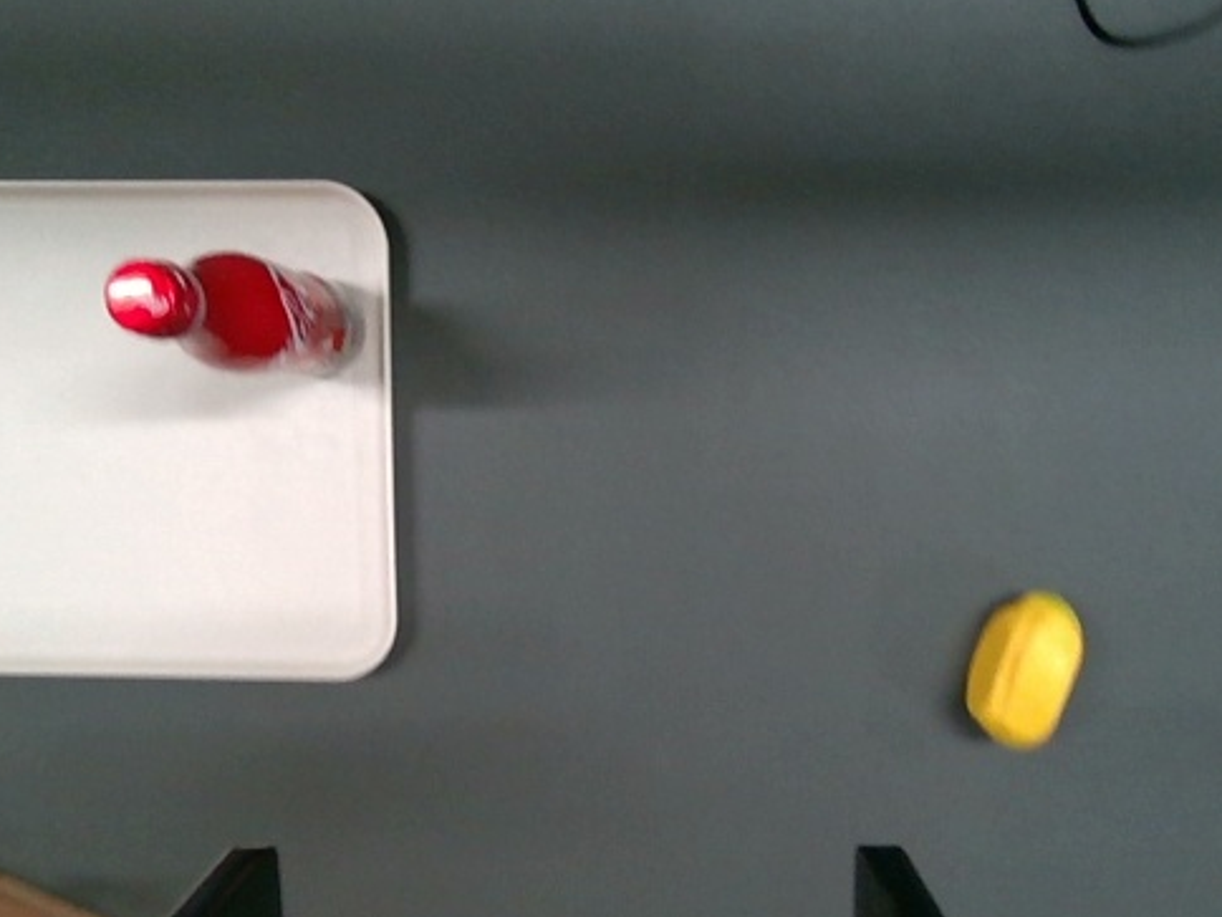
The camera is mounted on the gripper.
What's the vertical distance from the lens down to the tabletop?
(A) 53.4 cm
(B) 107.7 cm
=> A
